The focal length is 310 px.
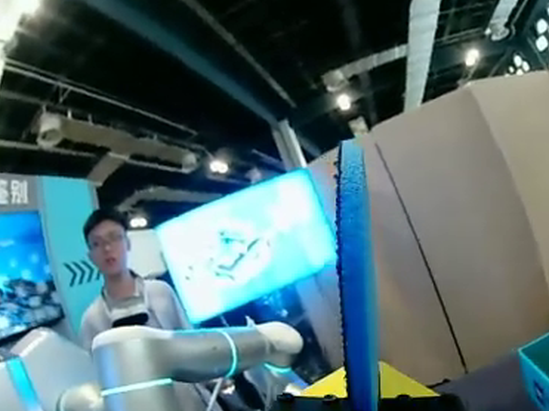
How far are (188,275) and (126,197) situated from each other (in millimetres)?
4188

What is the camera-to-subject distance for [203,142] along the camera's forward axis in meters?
5.890

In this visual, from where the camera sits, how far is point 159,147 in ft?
17.367

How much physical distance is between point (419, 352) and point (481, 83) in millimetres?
1769

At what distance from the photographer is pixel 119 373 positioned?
35.4cm

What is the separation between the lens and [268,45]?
463.7 centimetres

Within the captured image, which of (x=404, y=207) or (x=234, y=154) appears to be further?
(x=234, y=154)

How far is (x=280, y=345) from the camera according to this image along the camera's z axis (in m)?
0.642

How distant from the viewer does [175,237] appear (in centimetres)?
184.8

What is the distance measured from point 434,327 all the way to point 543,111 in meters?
1.597

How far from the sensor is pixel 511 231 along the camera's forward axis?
136.6 centimetres

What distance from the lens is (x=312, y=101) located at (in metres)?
6.122

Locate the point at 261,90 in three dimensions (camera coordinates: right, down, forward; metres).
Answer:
(-0.351, -2.134, 5.615)

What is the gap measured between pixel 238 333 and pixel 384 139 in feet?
5.158

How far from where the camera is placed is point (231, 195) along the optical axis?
6.260 feet

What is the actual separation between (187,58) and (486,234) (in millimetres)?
4356

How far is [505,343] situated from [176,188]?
5.903 meters

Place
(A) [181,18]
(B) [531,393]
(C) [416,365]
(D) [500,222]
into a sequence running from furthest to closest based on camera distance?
(A) [181,18]
(C) [416,365]
(D) [500,222]
(B) [531,393]

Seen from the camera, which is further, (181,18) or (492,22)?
(492,22)

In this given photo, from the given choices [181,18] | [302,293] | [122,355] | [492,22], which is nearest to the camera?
[122,355]

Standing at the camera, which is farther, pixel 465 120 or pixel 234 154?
pixel 234 154

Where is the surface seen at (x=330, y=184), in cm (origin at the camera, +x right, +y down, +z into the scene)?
(36.5, -14.2, 202.9)

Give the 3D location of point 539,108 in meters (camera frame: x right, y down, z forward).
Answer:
(1.553, -0.694, 1.354)
